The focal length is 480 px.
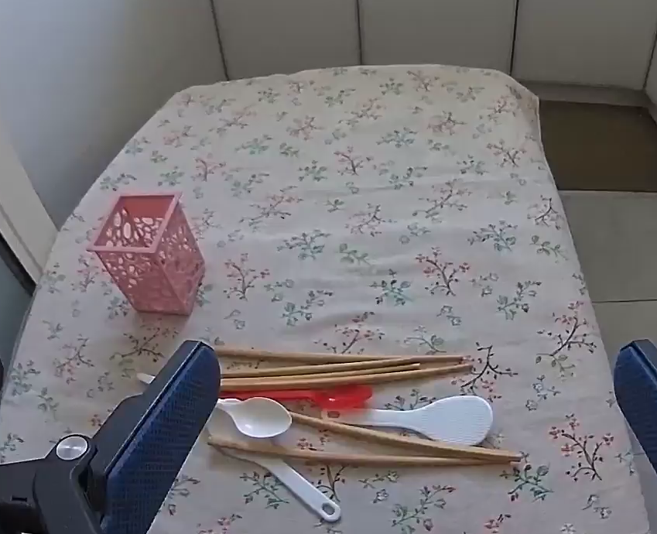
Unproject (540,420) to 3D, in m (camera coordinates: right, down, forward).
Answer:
(0.165, 0.130, 0.345)

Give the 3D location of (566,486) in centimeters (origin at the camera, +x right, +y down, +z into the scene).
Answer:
(17.1, 17.5, 30.3)

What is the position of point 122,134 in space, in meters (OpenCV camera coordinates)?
(-0.420, -0.247, 0.861)

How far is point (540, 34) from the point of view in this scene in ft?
3.32

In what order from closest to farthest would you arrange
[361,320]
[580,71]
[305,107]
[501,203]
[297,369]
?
[297,369] < [361,320] < [501,203] < [305,107] < [580,71]

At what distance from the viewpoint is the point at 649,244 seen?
816mm

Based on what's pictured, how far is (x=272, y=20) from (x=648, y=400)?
126.5 centimetres

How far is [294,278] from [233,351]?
0.10 metres

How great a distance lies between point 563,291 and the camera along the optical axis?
16.35 inches

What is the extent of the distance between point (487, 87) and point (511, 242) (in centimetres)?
33.4

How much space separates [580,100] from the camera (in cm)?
113.7

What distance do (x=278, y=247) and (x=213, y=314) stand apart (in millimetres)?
103

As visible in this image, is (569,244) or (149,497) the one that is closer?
(149,497)

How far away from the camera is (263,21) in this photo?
1.14m

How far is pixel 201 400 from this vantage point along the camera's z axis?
0.11 metres

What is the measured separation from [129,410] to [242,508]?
29.5 cm

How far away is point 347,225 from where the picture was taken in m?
0.52

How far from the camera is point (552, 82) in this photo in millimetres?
1108

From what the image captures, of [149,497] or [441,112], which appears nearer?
[149,497]

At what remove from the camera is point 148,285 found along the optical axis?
0.43 metres

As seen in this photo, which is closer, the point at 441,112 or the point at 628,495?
the point at 628,495

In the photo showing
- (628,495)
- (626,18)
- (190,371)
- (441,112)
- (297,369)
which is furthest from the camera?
(626,18)

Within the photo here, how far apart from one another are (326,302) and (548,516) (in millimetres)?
275
